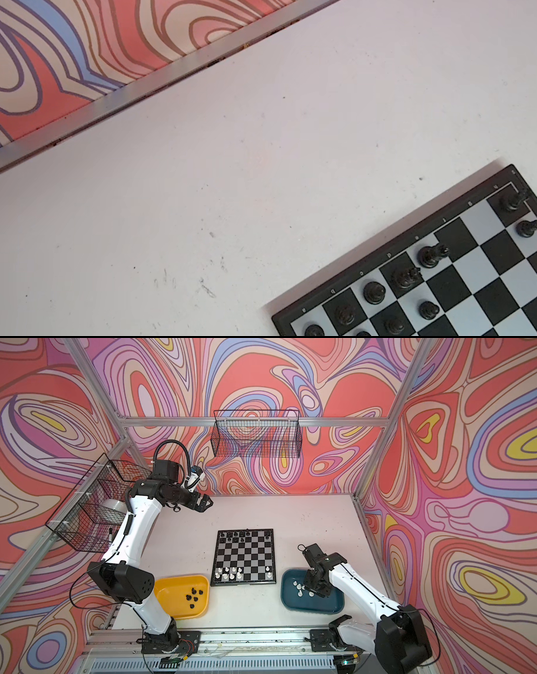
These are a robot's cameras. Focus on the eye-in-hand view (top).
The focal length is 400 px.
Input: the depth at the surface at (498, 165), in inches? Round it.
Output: roughly 16 in
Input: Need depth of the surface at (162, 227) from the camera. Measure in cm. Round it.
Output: roughly 40 cm
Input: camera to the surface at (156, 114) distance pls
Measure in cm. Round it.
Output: roughly 45 cm
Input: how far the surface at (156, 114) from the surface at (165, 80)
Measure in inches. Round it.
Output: roughly 2 in
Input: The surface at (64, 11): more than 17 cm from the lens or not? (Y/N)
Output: Y
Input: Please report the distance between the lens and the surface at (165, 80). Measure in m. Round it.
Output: roughly 0.48 m
